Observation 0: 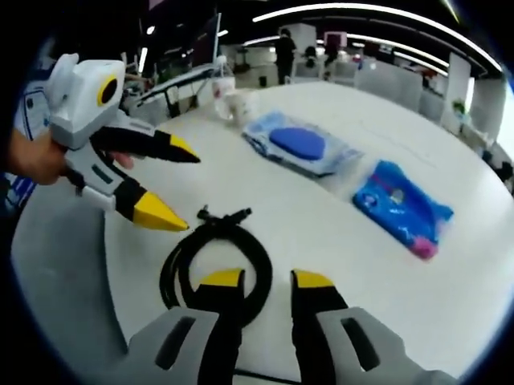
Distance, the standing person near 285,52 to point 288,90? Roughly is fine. approximately 2.82 metres
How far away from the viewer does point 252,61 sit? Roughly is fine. approximately 3.80 metres
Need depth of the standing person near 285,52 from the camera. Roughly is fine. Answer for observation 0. approximately 2.35 metres
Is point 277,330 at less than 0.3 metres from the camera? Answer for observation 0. yes
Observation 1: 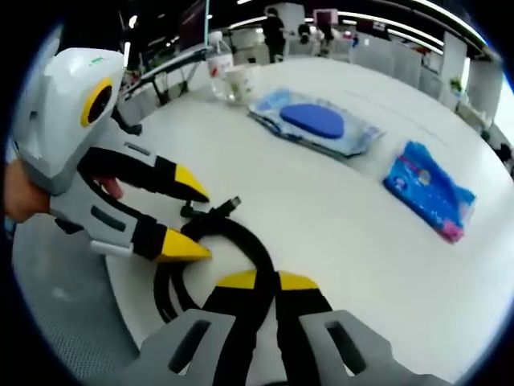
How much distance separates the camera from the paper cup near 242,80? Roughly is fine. approximately 0.26 metres
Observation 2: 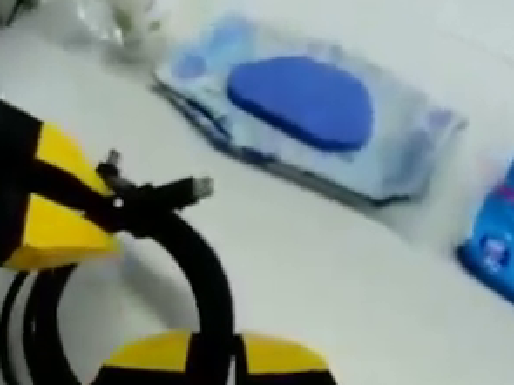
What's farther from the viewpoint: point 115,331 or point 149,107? point 149,107
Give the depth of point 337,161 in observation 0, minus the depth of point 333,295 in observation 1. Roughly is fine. 0.11 metres
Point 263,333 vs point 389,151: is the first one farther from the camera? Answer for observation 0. no
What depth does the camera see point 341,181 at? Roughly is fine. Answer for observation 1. approximately 0.17 metres
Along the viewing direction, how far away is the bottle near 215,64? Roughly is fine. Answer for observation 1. approximately 0.28 metres
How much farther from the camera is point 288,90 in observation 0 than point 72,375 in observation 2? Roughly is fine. 0.52 metres
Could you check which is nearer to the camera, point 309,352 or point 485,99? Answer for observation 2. point 309,352
